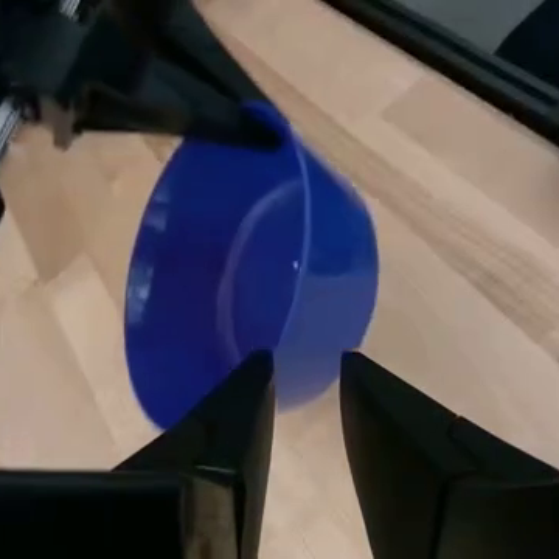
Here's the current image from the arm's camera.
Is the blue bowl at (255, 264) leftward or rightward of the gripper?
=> Left
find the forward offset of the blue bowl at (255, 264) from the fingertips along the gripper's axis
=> 10.9 centimeters
